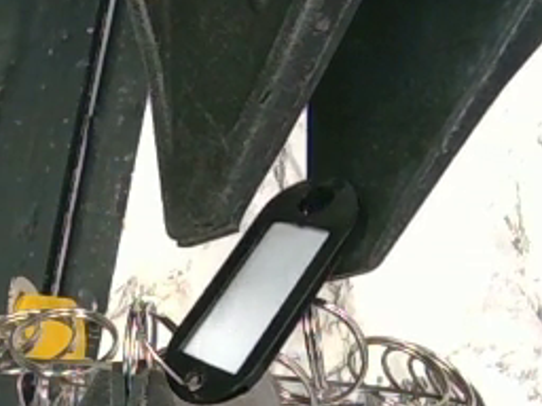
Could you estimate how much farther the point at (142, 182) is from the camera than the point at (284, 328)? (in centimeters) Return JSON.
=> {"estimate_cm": 24.5}
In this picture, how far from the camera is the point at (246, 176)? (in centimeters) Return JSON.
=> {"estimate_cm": 12.4}
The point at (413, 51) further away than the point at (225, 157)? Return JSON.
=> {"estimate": true}
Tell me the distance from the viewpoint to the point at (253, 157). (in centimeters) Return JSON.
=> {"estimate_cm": 12.3}
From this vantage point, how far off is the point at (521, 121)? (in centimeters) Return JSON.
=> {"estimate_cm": 37.5}
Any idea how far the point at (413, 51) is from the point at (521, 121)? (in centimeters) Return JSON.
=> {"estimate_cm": 24.3}
